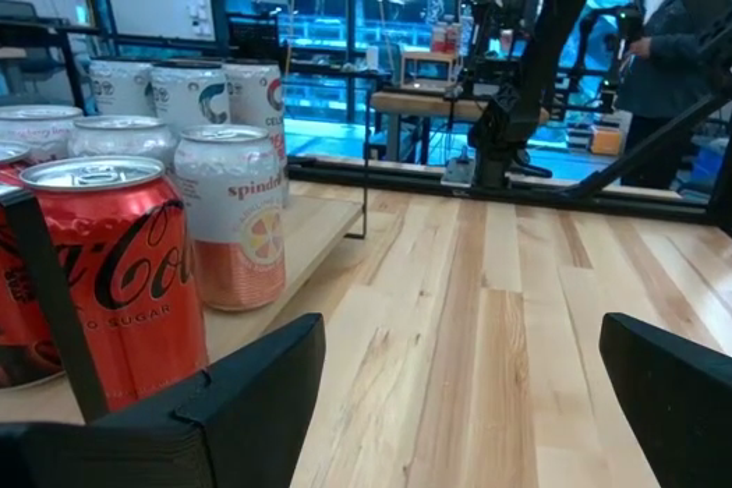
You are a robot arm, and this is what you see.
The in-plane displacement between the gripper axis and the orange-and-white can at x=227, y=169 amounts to 132 millimetres left and 10 millimetres up.
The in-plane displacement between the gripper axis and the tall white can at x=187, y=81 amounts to 200 millimetres left and 64 millimetres up.
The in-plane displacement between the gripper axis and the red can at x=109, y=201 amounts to 145 millimetres left and 12 millimetres up.
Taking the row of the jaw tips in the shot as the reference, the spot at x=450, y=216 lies above it.
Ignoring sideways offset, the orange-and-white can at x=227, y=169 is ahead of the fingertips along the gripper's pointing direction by 184 millimetres.
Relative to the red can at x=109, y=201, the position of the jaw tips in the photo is lower.
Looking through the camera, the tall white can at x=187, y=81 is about 361 millimetres away.
